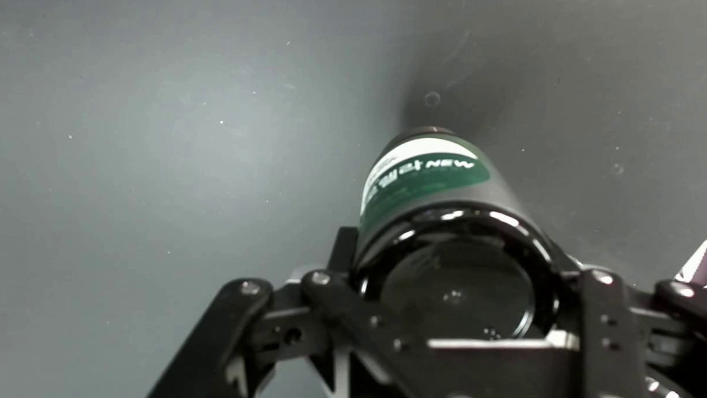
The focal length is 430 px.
Estimate how far from the lens pixel x=282, y=178 is. Measure in centimeters.
=> Around 29.5 cm.
Estimate how far from the lens pixel x=241, y=343 is. Measure in centimeters.
=> Around 9.6 cm.
Estimate how far from the lens pixel x=566, y=365 is. Measure in centimeters.
=> Around 8.9 cm.
Estimate how far from the lens pixel x=404, y=341 is. Measure in centimeters.
=> Around 8.7 cm.
